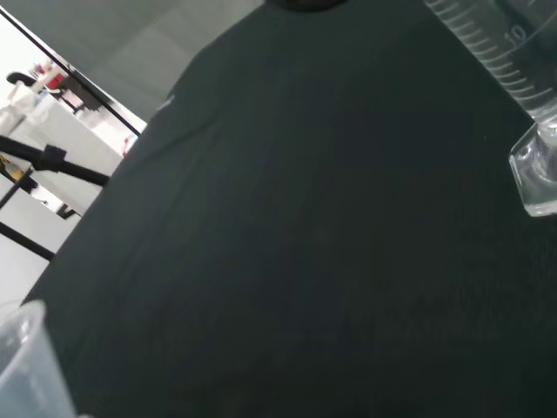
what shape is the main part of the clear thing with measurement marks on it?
a cylinder
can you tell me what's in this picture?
a tilted close-up view of a dark surface with part of a clear graduated cylinder on one side, a translucent plastic container on the other, and a bright, cluttered room with black poles in the background.
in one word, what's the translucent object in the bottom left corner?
cup
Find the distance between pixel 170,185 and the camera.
579 mm
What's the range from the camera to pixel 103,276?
528 mm
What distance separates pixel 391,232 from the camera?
280 mm
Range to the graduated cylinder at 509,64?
181 mm
